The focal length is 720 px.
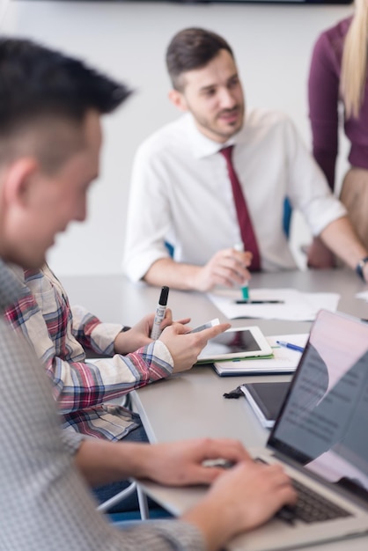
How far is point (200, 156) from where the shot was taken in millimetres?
2377

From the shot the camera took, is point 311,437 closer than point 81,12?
Yes

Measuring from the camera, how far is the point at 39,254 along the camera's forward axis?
85 cm

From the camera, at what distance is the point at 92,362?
4.55 ft

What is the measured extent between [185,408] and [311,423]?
10.9 inches

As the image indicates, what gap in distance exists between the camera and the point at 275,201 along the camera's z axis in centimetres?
247

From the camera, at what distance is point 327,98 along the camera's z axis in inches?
101

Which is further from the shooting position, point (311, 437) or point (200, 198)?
point (200, 198)

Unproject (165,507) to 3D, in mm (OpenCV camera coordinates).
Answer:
(-23, 295, 918)

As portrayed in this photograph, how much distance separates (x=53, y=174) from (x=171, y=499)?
0.43 m

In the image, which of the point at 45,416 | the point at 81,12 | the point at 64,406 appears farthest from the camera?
the point at 81,12

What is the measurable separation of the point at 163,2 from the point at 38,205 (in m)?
2.78

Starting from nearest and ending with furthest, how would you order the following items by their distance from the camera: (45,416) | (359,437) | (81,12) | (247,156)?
1. (45,416)
2. (359,437)
3. (247,156)
4. (81,12)

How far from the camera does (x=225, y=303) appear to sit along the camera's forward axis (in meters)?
1.94

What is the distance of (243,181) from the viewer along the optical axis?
244cm

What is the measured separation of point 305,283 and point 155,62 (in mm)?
1682

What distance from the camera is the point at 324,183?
2.48m

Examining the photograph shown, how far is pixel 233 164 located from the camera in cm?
243

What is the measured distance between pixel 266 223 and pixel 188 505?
167cm

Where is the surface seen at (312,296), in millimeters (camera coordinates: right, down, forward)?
(361, 58, 2021)

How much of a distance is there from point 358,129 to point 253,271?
645 mm

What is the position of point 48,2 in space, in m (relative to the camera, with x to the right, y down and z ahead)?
(-0.61, -1.23, 3.25)

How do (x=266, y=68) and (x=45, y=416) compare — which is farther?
(x=266, y=68)
